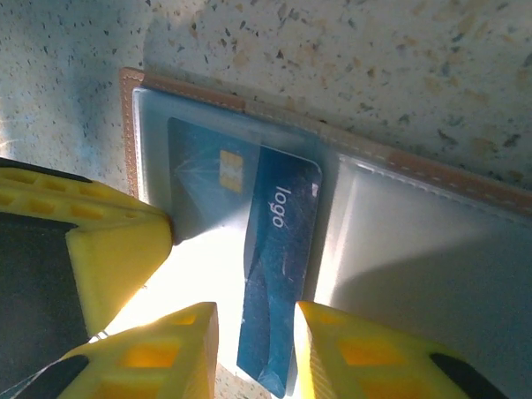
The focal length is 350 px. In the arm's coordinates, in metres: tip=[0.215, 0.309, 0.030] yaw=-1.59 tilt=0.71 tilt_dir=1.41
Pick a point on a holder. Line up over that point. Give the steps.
Holder: pixel (427, 250)
Where the gripper would land: (285, 294)
Gap right in the picture ~ 0.034 m
Gap up in the picture ~ 0.028 m
Picture right, in the arm's axes = (cos(yaw), sin(yaw)) = (cos(-1.59), sin(-1.59)) = (-0.019, -1.000)
Picture up, in the arm's axes = (-sin(yaw), cos(yaw)) = (1.000, -0.019)
Move = gap right * picture right + gap up * picture up = 0.034 * (-0.019, -1.000) + 0.028 * (1.000, -0.019) = (0.027, -0.035) m
Goal = tip + move = (0.215, 0.309) + (0.027, -0.035) = (0.242, 0.274) m
Distance to move = sqrt(0.027**2 + (-0.035)**2) = 0.044 m
Lined up before moving (within 0.02 m)? 0.044 >= 0.02, so no
